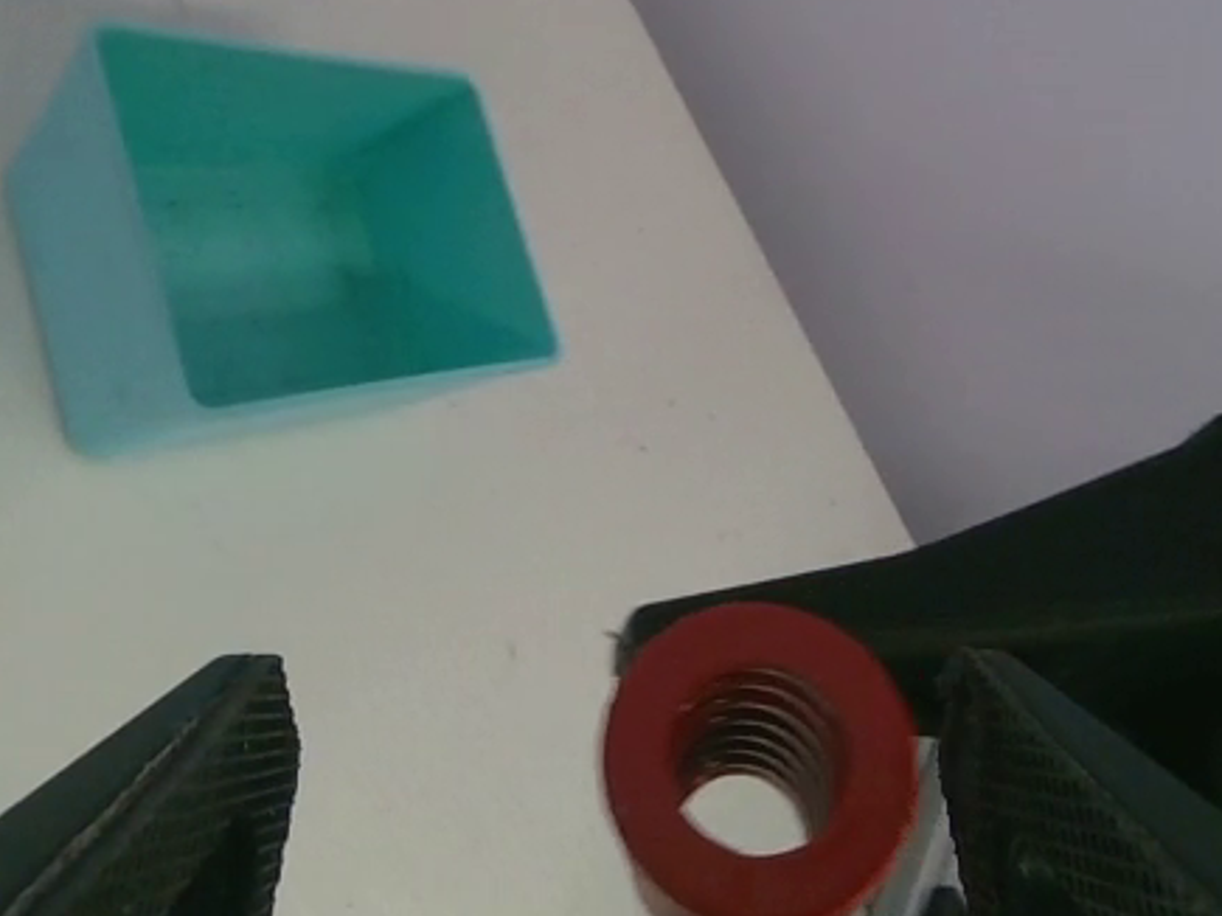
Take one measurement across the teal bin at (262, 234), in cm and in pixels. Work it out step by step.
Real size ≈ 14.7 cm
Edge pixels: (26, 264), (494, 156)
Size in the image = √((494 − 26)² + (264 − 156)²) = 480 px
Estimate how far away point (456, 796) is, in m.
0.368
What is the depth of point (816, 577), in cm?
11.8
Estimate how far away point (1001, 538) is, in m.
0.119
